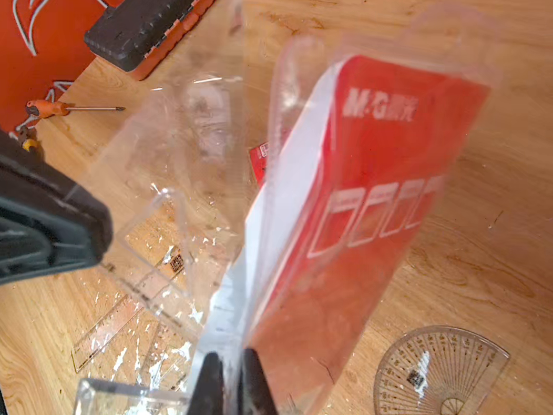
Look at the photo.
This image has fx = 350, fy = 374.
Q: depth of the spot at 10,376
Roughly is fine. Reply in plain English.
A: In this image, the depth of the spot at 10,376 is roughly 39 cm.
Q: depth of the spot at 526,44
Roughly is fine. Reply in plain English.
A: In this image, the depth of the spot at 526,44 is roughly 35 cm.
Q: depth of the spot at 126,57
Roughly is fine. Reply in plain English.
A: In this image, the depth of the spot at 126,57 is roughly 52 cm.
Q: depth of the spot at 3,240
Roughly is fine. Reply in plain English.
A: In this image, the depth of the spot at 3,240 is roughly 10 cm.
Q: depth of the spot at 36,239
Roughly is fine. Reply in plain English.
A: In this image, the depth of the spot at 36,239 is roughly 9 cm.
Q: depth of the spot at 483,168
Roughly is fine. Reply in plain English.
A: In this image, the depth of the spot at 483,168 is roughly 32 cm.
